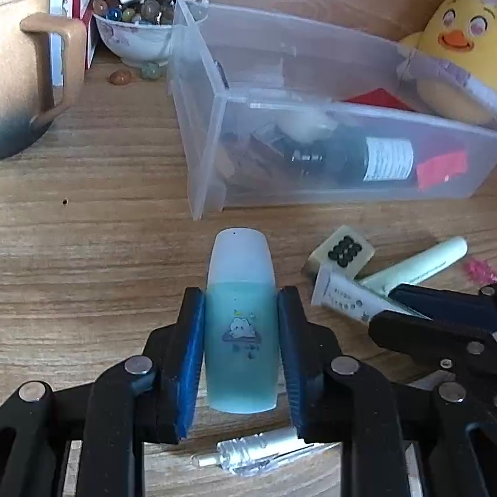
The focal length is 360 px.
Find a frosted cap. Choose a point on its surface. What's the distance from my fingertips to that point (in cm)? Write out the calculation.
Where the fingertips would meet: at (242, 301), depth ~ 13.1 cm
Frosted cap: at (241, 256), depth ~ 13.0 cm
Forward = object depth - fingertip depth = 13.0 - 13.1 = -0.1 cm
Right of the fingertips ~ 0.0 cm
Down from the fingertips ~ -1.8 cm
Total distance = sqrt(forward**2 + right**2 + down**2) = sqrt((-0.1)**2 + 0.0**2 + (-1.8)**2) = 1.8 cm
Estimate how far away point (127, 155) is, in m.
0.22
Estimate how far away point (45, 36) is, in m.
0.16
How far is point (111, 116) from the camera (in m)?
0.24
